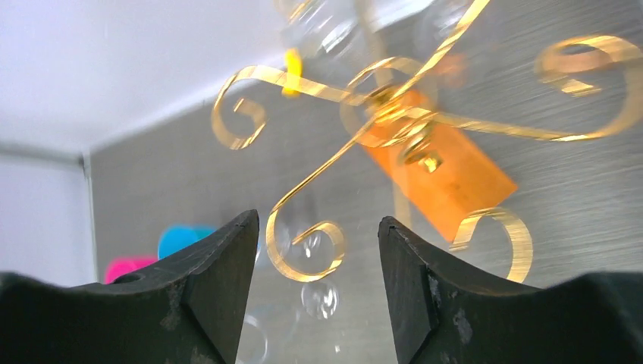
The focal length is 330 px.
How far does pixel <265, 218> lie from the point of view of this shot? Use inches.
24.2
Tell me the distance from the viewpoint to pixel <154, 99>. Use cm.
68.6
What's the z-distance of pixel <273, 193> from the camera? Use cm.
61.2
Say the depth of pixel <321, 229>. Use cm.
56.4
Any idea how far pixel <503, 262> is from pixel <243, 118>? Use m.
0.519
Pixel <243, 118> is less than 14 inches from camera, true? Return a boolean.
False
